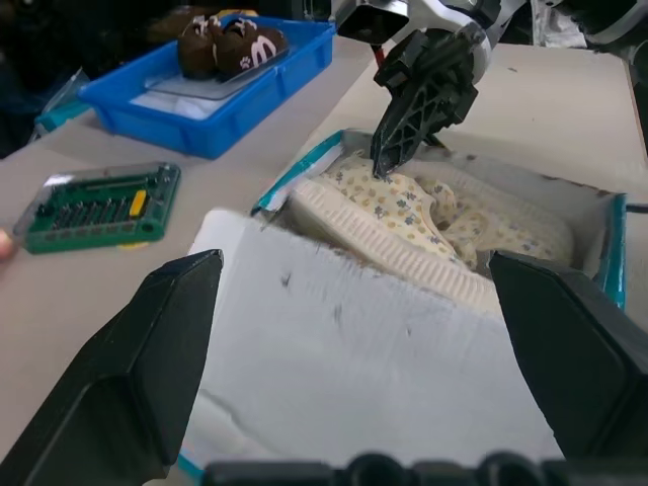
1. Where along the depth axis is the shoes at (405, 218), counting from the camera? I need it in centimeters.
27.0 cm
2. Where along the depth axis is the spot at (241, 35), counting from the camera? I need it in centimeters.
57.5 cm
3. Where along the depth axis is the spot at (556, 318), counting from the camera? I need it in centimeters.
7.5 cm
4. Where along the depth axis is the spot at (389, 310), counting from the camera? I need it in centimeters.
19.2 cm
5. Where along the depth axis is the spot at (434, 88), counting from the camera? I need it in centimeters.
26.8 cm
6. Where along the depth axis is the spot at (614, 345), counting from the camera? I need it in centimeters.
6.1 cm
